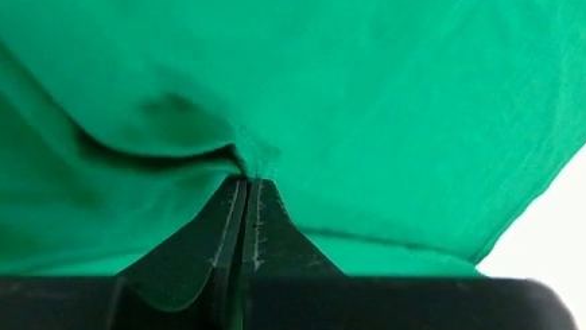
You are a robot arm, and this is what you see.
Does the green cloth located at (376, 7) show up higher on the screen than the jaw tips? Yes.
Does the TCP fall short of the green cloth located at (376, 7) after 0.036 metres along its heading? Yes.
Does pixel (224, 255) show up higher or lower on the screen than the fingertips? Lower.
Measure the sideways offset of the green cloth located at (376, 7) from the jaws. 45 millimetres to the right.
